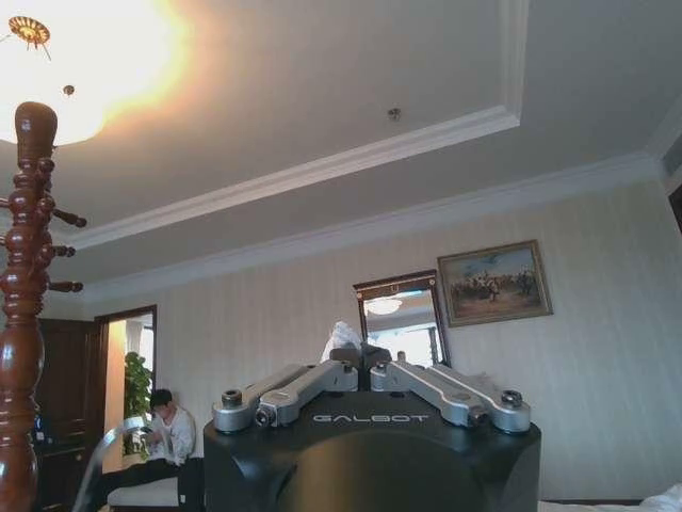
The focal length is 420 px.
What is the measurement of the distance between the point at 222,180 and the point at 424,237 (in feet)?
5.865

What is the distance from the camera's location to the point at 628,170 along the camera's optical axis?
3240mm

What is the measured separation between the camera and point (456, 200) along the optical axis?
3664 mm

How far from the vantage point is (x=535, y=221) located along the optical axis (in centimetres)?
341.0

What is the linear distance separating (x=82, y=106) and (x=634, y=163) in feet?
12.183

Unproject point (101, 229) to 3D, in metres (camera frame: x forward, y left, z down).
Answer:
(3.750, 2.116, -0.265)

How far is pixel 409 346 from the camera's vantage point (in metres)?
3.494

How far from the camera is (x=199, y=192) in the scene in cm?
332.0

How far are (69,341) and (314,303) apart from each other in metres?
2.851

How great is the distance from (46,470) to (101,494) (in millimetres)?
564

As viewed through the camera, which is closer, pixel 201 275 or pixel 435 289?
pixel 435 289

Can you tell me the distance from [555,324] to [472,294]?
653 mm

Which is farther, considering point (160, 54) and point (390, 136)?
point (390, 136)

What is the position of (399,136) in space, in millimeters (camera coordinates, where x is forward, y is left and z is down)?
(2862, -436, -846)

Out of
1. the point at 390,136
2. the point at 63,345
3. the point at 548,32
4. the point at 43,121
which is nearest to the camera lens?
the point at 43,121

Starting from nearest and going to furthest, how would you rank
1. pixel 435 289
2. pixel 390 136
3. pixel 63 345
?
pixel 390 136 → pixel 435 289 → pixel 63 345

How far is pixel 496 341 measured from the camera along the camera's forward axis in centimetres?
331.6

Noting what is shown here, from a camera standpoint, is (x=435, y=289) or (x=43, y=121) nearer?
(x=43, y=121)

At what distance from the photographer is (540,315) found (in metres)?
3.241

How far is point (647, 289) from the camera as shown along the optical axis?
3024 mm

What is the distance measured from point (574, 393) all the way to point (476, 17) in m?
2.634

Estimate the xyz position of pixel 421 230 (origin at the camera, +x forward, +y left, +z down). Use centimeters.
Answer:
(373.9, -76.8, -25.3)

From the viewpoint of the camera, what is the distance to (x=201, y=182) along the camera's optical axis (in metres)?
3.172
